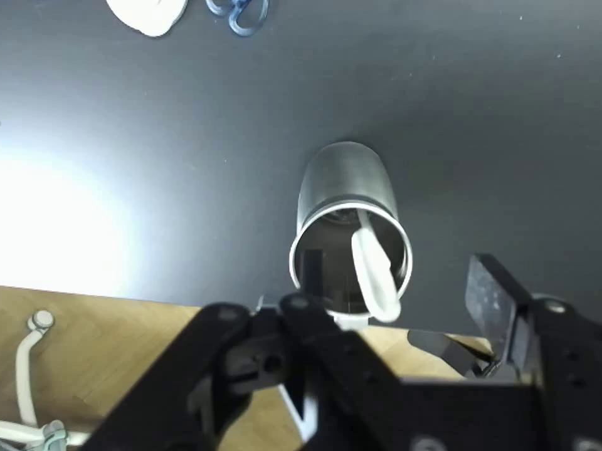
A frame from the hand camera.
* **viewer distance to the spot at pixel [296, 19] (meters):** 0.48
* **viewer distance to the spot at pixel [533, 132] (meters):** 0.50
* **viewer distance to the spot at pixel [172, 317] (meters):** 1.47
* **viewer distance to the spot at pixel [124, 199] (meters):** 0.56
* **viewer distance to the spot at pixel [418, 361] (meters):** 1.44
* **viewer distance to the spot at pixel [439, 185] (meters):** 0.52
